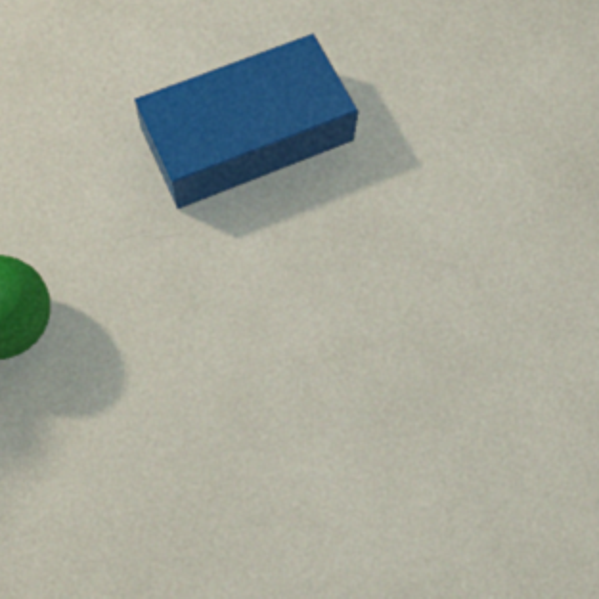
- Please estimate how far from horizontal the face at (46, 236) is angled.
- ~0 deg
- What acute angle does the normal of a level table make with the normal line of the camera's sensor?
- ~21 deg
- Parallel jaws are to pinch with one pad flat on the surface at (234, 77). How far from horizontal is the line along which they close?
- ~90 deg
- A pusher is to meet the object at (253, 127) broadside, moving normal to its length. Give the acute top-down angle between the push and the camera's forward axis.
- ~25 deg
